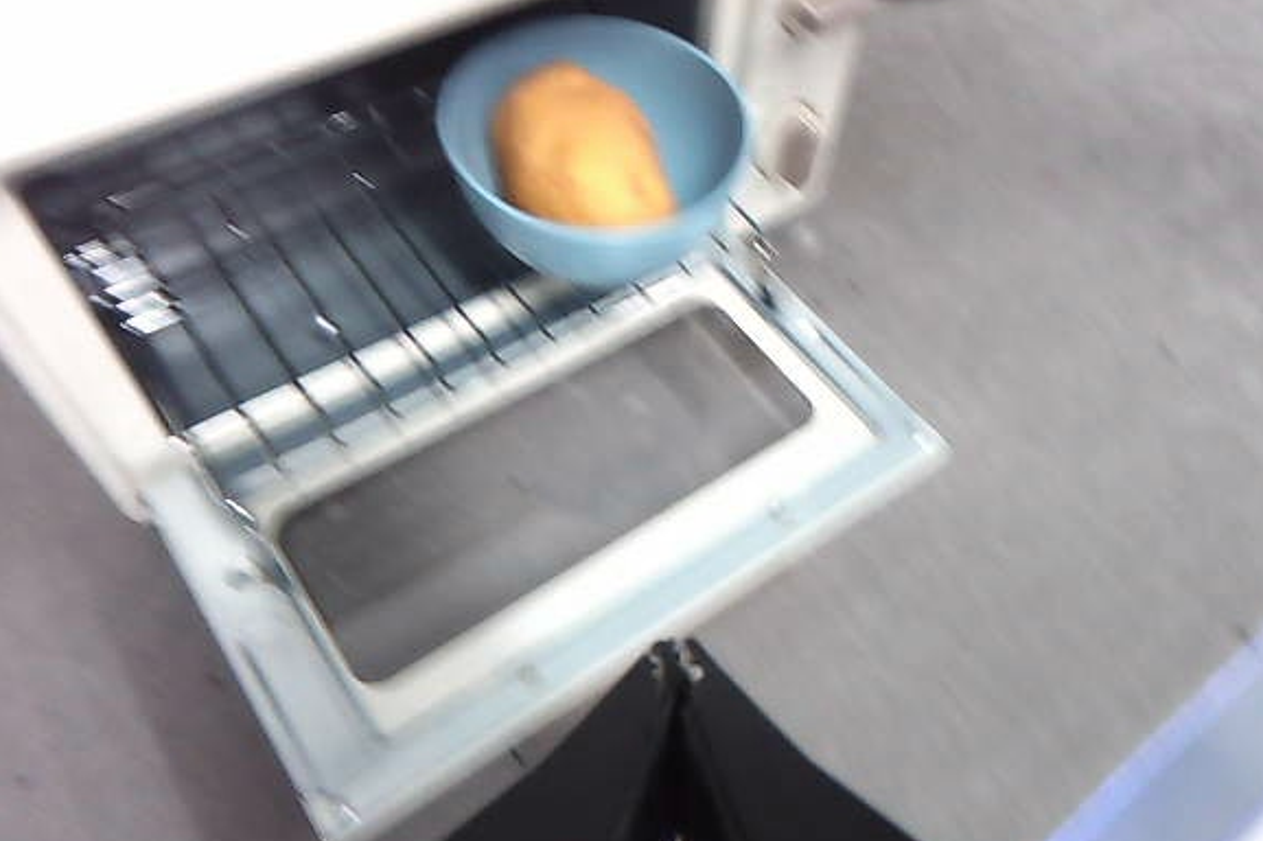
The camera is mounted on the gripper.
**camera to the lowered door distance pls**
0.390 meters

**How far away from the viewer does the potato sit?**
0.390 meters

**What's the spatial distance between the bowl at column 613, row 252 and the lowered door at column 613, row 583?**
0.129 meters

**how wide the potato is?**
0.066 meters

